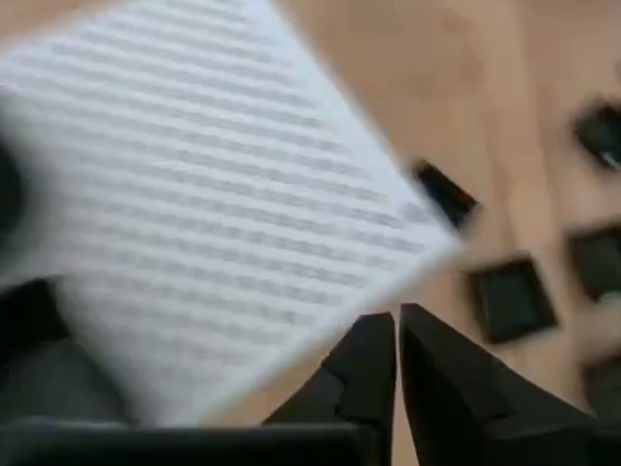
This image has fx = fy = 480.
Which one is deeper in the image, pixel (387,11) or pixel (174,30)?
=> Pixel (387,11)
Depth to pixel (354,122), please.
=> ~25.1cm
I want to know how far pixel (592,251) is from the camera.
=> ~37.6cm
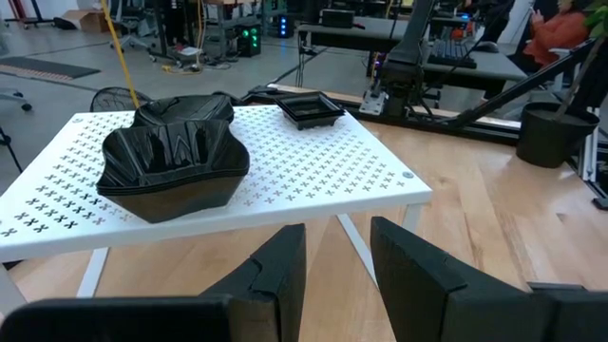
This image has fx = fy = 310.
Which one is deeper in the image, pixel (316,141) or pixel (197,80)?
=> Pixel (197,80)
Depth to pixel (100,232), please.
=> ~19.0cm
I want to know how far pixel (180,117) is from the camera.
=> ~29.1cm
